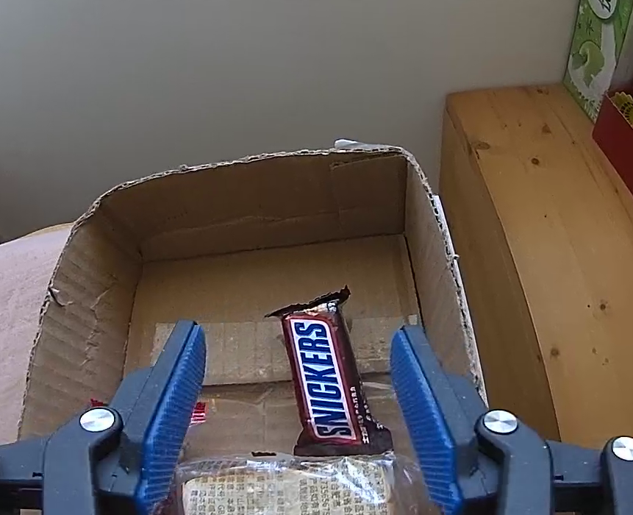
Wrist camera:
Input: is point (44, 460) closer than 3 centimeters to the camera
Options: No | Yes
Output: No
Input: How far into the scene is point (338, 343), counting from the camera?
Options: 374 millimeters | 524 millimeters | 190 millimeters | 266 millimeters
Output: 190 millimeters
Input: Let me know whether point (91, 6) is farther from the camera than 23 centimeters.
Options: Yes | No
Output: Yes
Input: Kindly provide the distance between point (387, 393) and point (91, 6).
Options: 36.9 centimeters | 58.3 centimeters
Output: 58.3 centimeters
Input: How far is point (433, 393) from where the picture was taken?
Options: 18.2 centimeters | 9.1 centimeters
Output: 9.1 centimeters
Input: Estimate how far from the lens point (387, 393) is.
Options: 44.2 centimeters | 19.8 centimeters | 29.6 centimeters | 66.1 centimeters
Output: 19.8 centimeters
